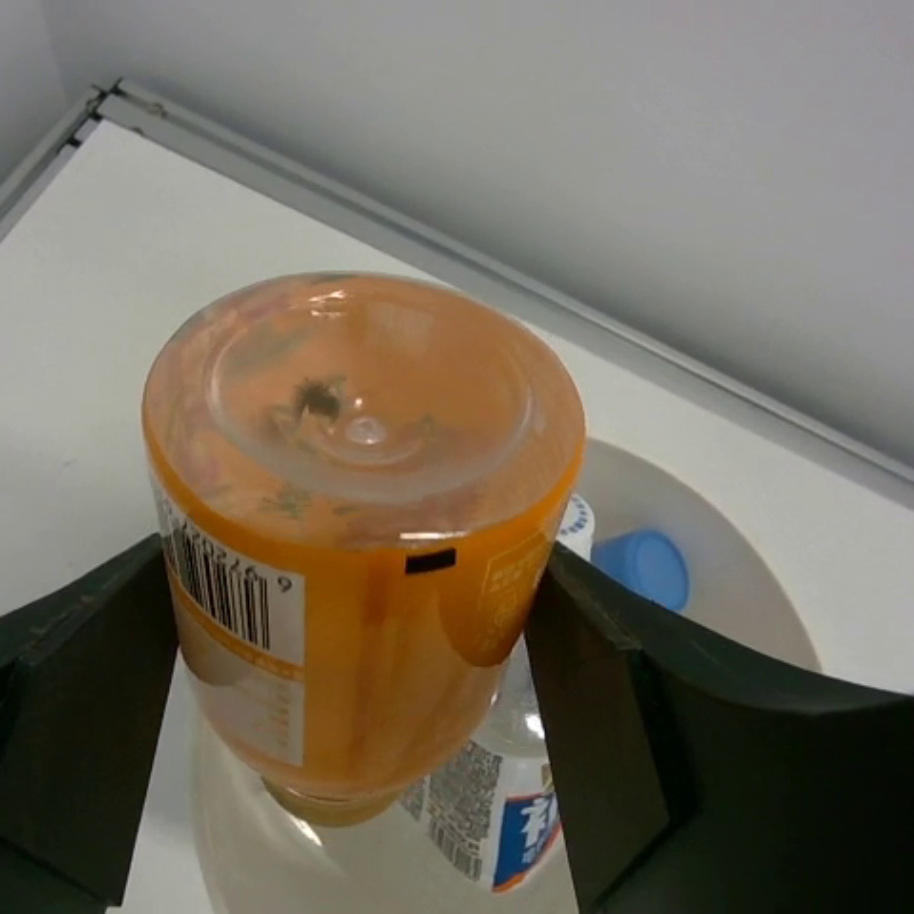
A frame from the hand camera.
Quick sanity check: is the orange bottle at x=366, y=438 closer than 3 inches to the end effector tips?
yes
